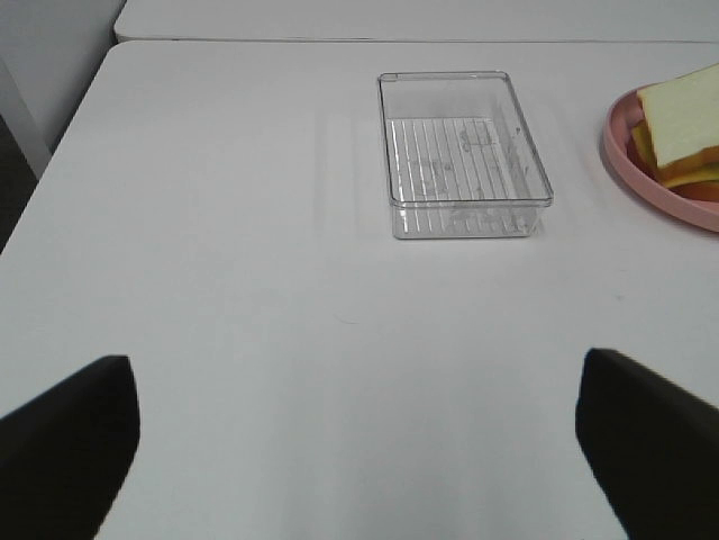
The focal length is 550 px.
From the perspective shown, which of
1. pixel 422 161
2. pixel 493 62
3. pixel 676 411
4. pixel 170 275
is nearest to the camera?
pixel 676 411

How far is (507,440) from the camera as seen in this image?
1.187 feet

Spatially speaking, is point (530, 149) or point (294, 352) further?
point (530, 149)

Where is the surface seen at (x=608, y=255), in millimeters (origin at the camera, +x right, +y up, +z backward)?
(211, -9, -471)

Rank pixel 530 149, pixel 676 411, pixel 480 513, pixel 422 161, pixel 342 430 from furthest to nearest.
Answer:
pixel 422 161 > pixel 530 149 > pixel 342 430 > pixel 480 513 > pixel 676 411

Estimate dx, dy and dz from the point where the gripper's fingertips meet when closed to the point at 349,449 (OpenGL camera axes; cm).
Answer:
(-0.5, -9.8, -23.5)

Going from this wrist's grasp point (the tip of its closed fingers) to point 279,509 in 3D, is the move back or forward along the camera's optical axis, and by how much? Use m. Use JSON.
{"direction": "forward", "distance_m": 0.211}

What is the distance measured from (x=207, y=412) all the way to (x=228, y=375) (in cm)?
2.9

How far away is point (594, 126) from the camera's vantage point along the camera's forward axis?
1.934 feet

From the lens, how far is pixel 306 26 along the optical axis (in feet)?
2.349

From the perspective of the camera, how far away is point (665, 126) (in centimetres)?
52.0

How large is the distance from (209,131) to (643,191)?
0.422m

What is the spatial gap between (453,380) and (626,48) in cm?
52.5

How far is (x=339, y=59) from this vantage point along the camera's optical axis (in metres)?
0.668

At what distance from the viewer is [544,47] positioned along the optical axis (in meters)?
0.692

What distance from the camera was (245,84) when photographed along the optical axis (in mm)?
629

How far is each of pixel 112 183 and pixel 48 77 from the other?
158 millimetres

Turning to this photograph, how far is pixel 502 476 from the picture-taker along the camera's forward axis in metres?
0.346

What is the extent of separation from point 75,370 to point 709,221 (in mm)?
511

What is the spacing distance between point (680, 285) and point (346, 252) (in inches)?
10.68

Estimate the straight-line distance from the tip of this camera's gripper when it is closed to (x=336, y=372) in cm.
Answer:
27.8

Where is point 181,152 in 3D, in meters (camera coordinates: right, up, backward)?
(-0.174, 0.091, -0.549)

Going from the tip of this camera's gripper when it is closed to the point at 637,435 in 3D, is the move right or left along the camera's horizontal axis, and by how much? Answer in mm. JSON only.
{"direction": "right", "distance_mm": 50}

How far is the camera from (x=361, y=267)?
1.500ft

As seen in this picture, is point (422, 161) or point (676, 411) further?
point (422, 161)

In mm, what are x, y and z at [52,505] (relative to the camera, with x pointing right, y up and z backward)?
(-49, -41, -89)
